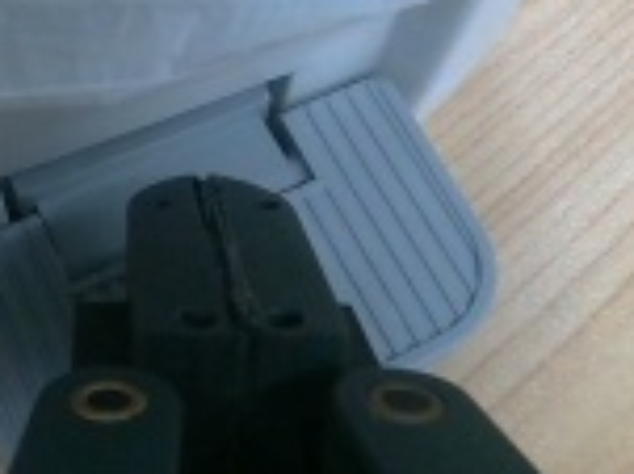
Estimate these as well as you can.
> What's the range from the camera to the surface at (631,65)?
6.8 in
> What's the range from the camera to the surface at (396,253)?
4.0 in
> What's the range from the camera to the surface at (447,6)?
4.6 in
